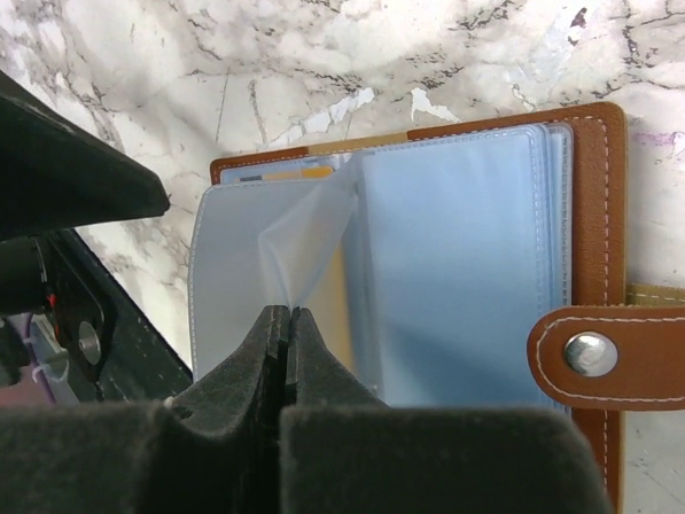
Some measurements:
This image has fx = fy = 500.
[request] Which object, the spot at pixel (423, 5) or the spot at pixel (534, 287), has more distance to the camera? Format: JSON
[reply] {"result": "spot at pixel (423, 5)"}
[request] Which object, the spot at pixel (326, 277) or the spot at pixel (173, 365), has more distance to the camera? Format: JSON
[reply] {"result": "spot at pixel (173, 365)"}
[request] depth of the spot at pixel (389, 84)
[cm] Format: JSON
[reply] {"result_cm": 15.8}
[request] What's the camera's distance to the spot at pixel (467, 7), in cm? Format: JSON
[reply] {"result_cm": 13.9}
[request] Taking depth into account, what's the distance between the spot at pixel (389, 84) and the spot at pixel (326, 277), in cm? Format: JSON
[reply] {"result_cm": 6.4}
[request] What's the camera's distance to the spot at pixel (368, 163), in cm? Format: JSON
[reply] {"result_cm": 14.9}
